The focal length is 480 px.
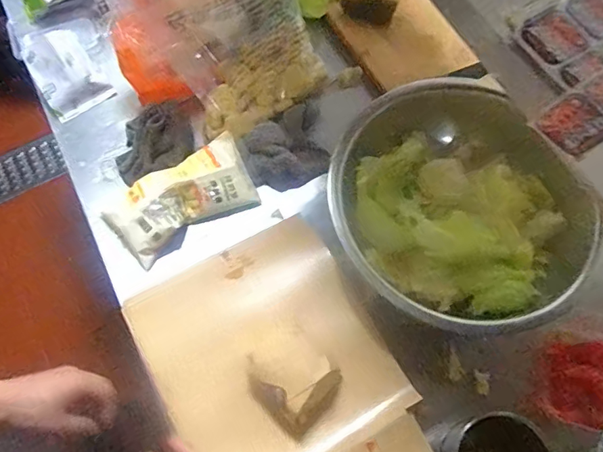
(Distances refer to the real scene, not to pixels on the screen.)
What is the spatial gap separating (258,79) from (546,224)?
50.3 cm

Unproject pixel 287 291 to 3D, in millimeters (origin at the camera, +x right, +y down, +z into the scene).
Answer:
(-22, 101, 747)

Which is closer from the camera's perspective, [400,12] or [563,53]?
[563,53]

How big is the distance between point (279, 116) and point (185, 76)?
17.7 cm

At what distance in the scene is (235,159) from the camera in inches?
30.52

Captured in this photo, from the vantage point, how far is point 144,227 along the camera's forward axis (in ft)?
2.41

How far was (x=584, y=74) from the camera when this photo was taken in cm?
39.2

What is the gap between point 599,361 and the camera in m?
0.70

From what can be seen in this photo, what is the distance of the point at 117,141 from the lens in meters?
0.82

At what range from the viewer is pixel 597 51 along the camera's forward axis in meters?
0.40

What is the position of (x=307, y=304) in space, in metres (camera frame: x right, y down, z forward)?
(0.009, 0.120, 0.747)

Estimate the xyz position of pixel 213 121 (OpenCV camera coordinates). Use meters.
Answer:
(-0.146, -0.173, 0.797)

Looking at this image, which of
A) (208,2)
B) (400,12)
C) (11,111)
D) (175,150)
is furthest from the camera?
(11,111)

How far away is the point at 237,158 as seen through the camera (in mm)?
775

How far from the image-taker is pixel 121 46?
2.530 ft

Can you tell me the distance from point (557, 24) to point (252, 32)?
0.52 meters

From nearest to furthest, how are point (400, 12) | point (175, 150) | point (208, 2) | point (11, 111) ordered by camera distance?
point (208, 2), point (175, 150), point (400, 12), point (11, 111)

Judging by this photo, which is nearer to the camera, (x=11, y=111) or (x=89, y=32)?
(x=89, y=32)

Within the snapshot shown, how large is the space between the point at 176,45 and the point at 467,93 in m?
0.47

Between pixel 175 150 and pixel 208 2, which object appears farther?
pixel 175 150

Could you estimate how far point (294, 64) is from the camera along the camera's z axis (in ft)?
2.67

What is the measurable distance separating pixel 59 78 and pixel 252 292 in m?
0.51

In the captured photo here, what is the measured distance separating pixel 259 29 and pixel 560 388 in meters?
0.72
